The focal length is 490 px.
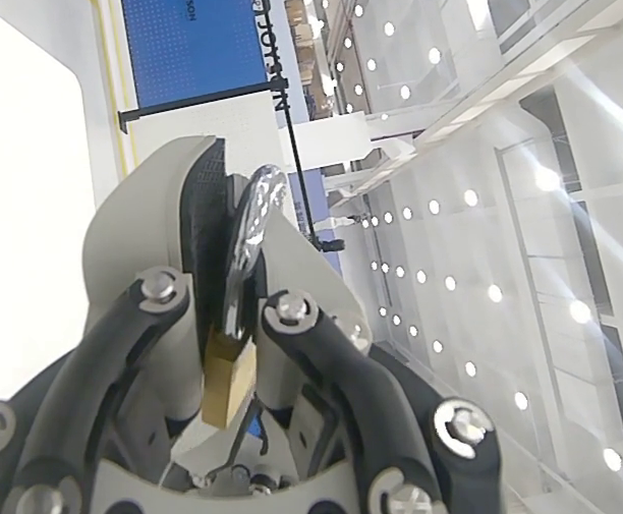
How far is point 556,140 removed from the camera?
278.42 inches

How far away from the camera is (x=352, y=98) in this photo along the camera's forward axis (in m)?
8.579

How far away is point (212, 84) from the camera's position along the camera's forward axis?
310.0cm

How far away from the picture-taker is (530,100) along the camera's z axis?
23.678 ft

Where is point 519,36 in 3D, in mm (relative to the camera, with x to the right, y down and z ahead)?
(2834, -2981, 6624)

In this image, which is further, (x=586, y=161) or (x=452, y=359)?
(x=452, y=359)

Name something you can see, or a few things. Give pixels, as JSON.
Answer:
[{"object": "glossy chromed steel shackle", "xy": [251, 223]}, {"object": "lock", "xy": [228, 377]}]

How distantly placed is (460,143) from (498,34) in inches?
75.69

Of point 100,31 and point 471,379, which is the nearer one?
point 100,31

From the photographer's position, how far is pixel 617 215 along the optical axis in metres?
6.604

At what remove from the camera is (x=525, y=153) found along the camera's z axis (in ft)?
24.394

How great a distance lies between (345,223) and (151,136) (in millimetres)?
6531

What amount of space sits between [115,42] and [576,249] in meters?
6.573

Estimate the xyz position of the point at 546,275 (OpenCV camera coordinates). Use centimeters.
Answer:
(338.5, 24.2, 764.6)

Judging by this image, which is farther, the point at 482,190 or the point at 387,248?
the point at 387,248

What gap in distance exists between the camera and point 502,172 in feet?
25.632

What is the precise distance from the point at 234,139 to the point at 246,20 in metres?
0.819

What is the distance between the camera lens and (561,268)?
7.413m
